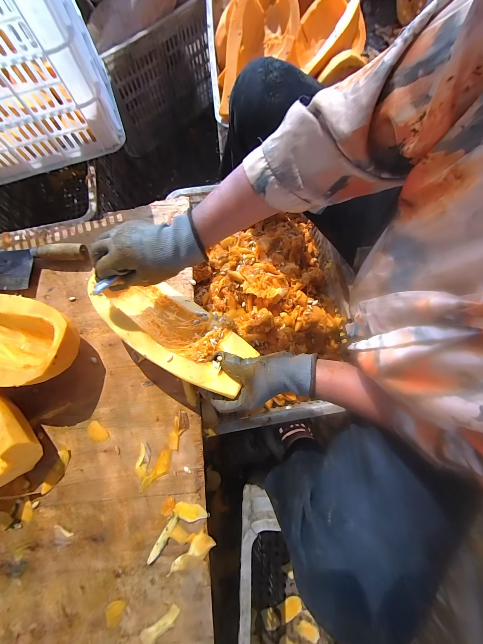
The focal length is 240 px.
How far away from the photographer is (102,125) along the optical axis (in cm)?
49.6

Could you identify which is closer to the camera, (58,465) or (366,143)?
(366,143)

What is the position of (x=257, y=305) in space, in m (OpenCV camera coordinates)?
(0.034, -0.036, 0.504)

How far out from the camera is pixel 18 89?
0.40 meters

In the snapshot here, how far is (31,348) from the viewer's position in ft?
1.30

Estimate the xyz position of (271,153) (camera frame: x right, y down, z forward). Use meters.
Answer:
(0.034, -0.189, 0.264)

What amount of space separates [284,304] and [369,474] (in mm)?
323

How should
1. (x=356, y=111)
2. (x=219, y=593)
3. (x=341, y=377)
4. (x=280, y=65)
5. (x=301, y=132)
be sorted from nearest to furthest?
1. (x=356, y=111)
2. (x=301, y=132)
3. (x=341, y=377)
4. (x=280, y=65)
5. (x=219, y=593)

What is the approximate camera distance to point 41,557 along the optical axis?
351 mm

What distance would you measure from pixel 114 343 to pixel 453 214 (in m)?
0.48

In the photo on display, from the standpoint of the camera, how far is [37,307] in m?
0.37

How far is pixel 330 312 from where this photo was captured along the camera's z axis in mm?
526

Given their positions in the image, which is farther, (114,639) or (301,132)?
(114,639)

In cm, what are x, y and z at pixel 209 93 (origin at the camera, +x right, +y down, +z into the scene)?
(-12.6, -89.2, 92.2)

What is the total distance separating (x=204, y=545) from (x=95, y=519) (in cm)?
17.4

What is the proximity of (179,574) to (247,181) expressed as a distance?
0.55 meters

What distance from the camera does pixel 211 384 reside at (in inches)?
13.22

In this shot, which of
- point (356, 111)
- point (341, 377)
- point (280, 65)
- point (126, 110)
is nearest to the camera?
point (356, 111)

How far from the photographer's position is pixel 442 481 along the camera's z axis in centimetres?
28.9

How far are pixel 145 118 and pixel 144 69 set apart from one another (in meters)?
0.13

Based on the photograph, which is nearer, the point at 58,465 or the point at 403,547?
the point at 403,547

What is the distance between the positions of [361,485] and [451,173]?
0.30 m

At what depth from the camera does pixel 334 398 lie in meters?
0.31
